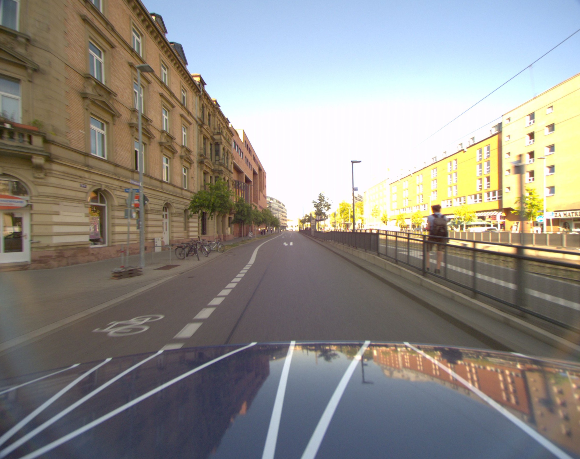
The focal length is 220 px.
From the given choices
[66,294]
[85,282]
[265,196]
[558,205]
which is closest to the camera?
[66,294]

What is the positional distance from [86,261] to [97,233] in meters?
2.14

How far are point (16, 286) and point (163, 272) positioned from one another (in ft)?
13.0

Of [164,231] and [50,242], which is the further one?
[164,231]

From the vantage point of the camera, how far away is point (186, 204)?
20.4 m

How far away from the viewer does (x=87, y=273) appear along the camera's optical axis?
29.3 ft

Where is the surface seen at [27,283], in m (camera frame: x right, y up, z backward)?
(-8.67, -1.78, -7.41)

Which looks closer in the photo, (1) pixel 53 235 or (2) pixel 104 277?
(2) pixel 104 277

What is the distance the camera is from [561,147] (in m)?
27.3

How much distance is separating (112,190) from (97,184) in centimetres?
90

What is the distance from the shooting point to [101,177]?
11.6 m

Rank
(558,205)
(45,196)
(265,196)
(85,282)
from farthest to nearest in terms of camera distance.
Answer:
(265,196) > (558,205) > (45,196) > (85,282)

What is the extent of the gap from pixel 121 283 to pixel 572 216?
146ft

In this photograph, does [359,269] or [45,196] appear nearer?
[359,269]

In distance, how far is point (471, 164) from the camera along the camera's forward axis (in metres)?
42.3

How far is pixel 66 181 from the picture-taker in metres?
9.86

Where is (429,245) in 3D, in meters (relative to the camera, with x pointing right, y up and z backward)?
(3.38, -0.38, -5.25)

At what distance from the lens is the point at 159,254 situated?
49.1 feet

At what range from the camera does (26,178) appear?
8785 mm

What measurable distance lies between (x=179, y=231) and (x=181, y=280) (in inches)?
509

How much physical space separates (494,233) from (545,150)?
87.1 feet

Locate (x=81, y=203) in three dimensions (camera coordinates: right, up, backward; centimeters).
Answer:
(-983, 121, -1057)

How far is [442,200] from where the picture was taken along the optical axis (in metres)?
50.9
